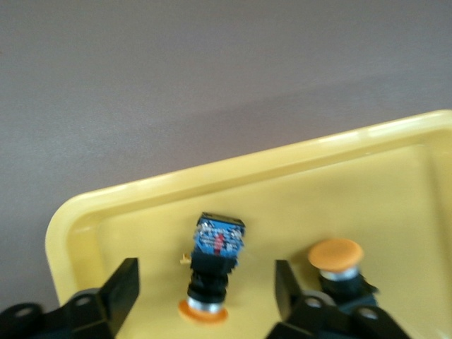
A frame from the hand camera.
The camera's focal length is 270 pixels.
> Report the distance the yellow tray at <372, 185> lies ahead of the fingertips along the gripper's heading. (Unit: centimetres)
about 6.8 cm
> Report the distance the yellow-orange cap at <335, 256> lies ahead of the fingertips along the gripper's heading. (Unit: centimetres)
about 4.2 cm
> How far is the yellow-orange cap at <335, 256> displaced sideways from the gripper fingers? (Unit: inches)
3.7 in to the right
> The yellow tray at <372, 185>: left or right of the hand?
right
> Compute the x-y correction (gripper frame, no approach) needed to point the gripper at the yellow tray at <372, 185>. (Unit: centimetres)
13.3 cm to the right and 4.0 cm up
